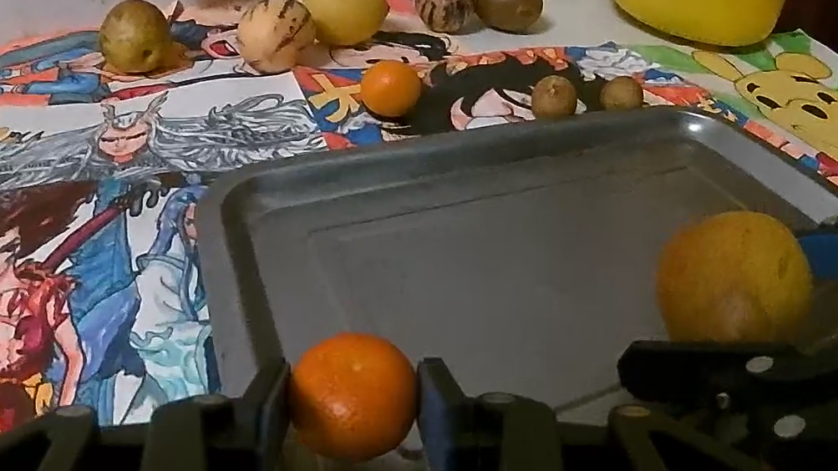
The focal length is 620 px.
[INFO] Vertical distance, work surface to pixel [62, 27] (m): 0.017
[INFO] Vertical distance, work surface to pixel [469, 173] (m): 0.000
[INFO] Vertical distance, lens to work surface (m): 0.158
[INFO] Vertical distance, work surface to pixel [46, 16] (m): 0.029
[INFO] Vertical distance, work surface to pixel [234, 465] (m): 0.062
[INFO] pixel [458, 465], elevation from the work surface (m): 0.059
